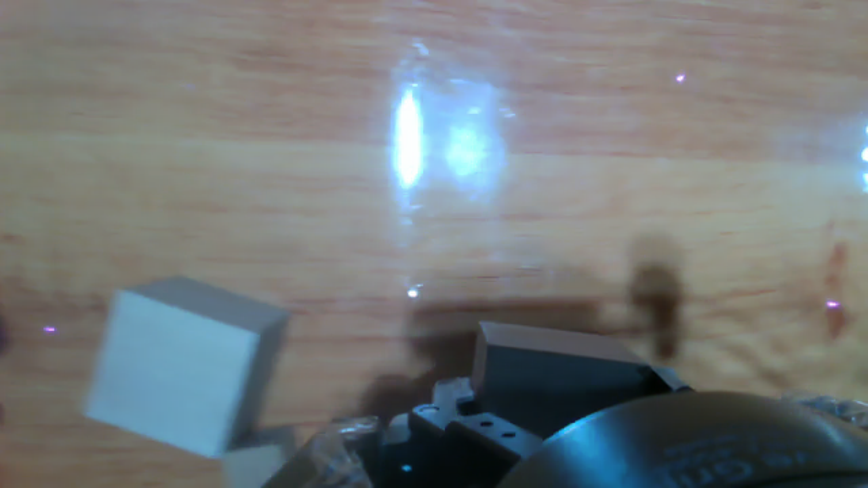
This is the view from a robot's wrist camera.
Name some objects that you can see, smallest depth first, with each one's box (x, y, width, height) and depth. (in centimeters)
- white cube: [85, 278, 204, 180]; 26.1 cm
- white cube: [221, 427, 75, 61]; 29.3 cm

